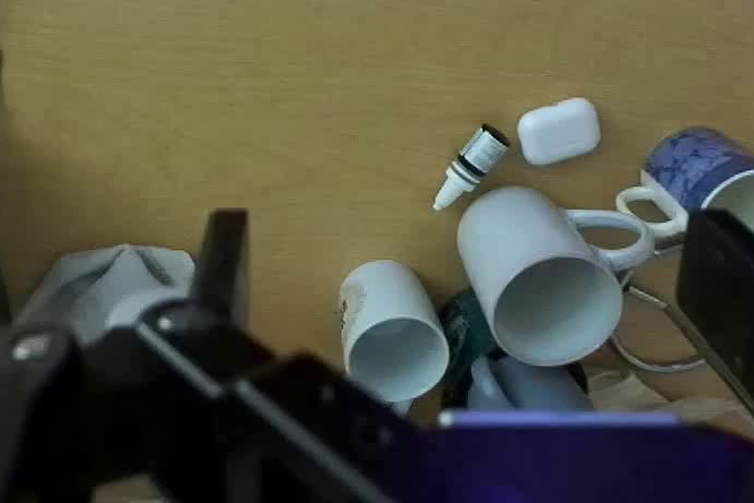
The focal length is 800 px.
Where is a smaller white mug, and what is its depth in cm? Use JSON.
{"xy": [383, 299], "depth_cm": 59.0}
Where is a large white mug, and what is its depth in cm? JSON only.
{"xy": [518, 249], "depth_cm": 52.6}
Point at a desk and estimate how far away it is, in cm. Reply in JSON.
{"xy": [219, 37], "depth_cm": 54.6}
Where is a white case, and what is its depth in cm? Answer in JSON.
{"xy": [558, 130], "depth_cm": 57.5}
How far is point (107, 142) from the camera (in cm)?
57.1
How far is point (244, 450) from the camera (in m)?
0.09
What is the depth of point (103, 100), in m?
0.56
